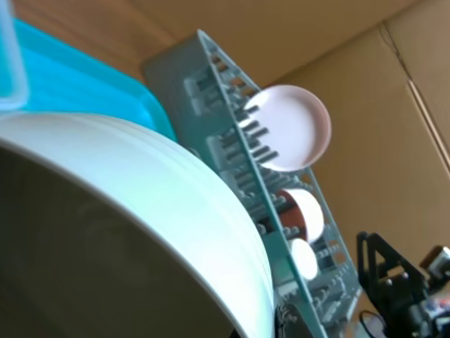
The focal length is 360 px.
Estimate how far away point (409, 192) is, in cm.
100.2
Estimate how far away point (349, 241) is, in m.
1.04
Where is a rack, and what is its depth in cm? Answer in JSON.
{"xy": [202, 87], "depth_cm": 50.3}
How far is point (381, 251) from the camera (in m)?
0.45
